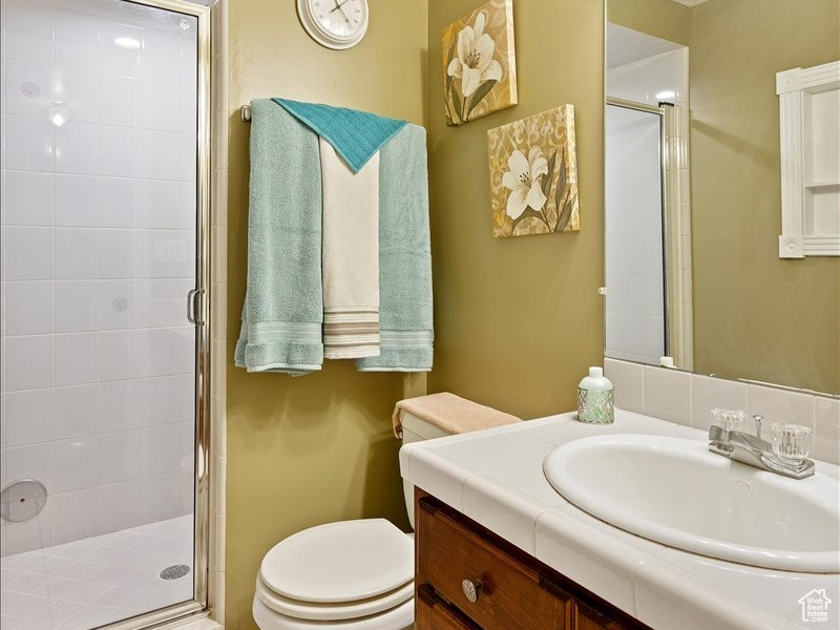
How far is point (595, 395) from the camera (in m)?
1.142
